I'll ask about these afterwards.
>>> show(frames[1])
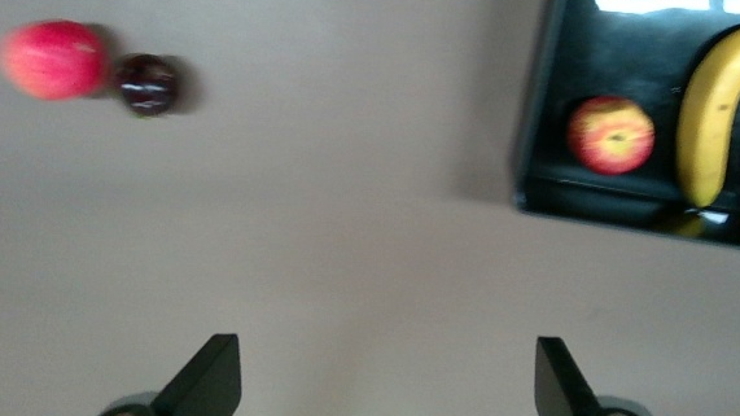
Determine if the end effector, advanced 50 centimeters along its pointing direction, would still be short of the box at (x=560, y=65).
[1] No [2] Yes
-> 1
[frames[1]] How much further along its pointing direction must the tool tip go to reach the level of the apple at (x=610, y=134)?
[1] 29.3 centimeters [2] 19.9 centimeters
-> 1
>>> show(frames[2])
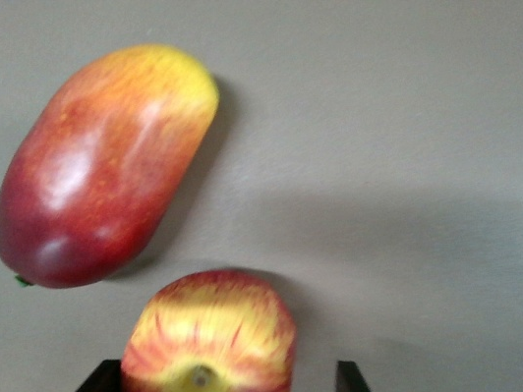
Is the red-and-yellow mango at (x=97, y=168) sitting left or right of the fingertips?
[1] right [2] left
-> 2
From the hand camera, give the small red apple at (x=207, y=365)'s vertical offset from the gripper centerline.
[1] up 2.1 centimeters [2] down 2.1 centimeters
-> 1
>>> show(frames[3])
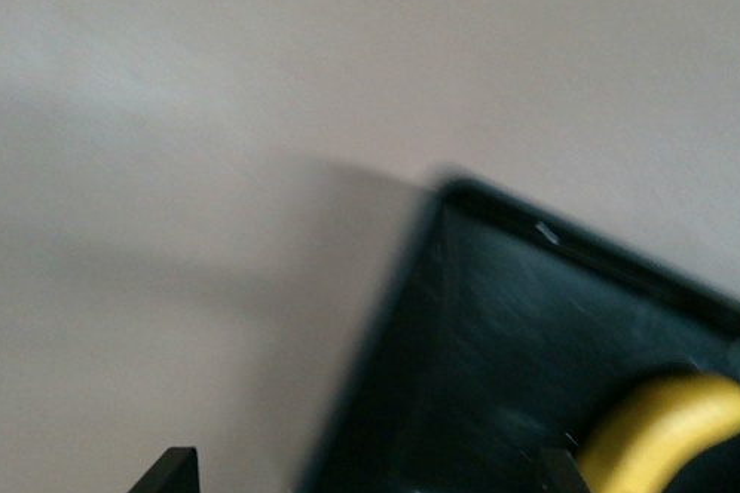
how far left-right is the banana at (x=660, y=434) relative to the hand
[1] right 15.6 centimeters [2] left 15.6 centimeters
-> 1
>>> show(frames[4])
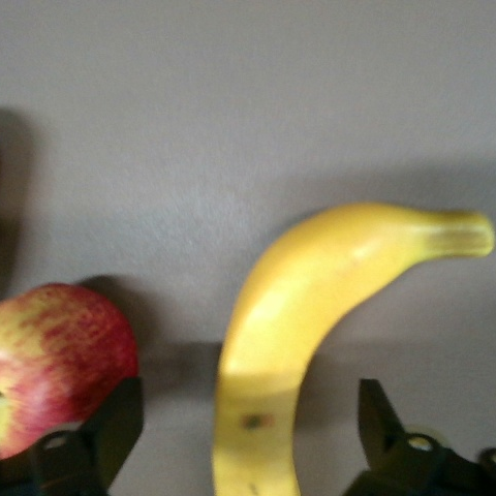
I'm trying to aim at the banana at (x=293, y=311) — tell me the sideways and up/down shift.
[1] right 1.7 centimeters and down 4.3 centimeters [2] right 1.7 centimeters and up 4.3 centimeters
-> 2
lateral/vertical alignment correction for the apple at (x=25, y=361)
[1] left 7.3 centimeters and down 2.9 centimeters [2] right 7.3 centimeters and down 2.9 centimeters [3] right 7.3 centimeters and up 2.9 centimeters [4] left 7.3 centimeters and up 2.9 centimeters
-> 4
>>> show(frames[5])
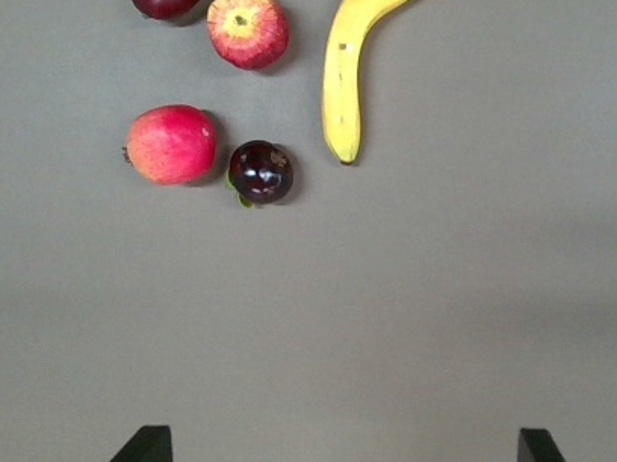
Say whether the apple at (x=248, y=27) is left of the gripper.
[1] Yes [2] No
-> 1
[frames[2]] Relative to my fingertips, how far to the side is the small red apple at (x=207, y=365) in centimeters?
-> left 0.5 centimeters
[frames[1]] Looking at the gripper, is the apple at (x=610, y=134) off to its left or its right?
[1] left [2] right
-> 2
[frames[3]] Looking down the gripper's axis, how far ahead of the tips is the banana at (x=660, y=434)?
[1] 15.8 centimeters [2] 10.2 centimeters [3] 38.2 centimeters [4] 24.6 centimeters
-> 1
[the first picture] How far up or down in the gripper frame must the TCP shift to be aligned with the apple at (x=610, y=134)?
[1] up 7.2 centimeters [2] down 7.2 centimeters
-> 1
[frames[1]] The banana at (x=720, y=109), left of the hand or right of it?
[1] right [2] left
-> 1
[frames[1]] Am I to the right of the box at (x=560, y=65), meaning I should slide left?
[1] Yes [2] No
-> 2
